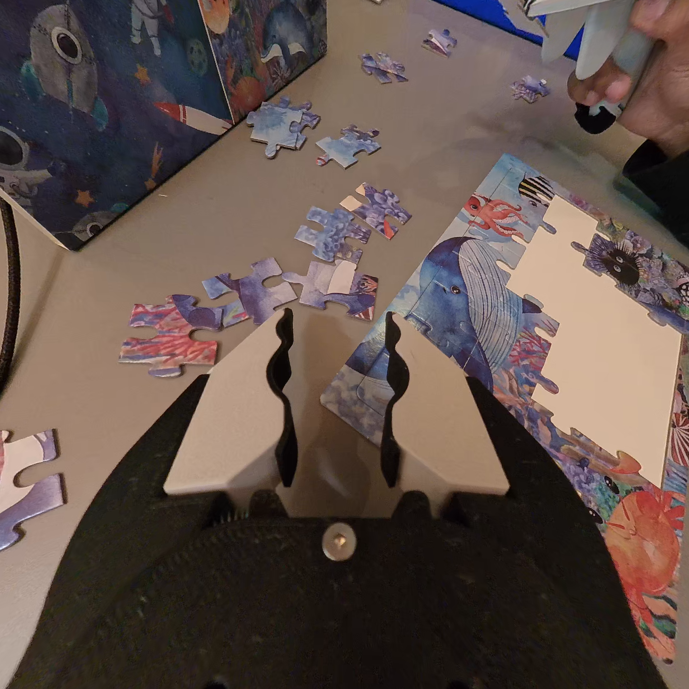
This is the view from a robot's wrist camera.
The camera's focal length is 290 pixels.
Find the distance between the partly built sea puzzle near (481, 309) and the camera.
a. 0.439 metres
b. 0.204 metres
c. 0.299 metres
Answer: b
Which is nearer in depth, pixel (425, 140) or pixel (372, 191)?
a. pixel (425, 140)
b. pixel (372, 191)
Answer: b
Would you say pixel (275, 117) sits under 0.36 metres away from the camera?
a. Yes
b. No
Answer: a
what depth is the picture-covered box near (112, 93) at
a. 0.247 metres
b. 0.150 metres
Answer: b
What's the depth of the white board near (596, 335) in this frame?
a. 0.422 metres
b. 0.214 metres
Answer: b
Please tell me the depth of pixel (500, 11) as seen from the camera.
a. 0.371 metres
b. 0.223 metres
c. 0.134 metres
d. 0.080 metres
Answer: a
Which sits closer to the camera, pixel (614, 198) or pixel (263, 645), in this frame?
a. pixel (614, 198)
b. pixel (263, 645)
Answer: b
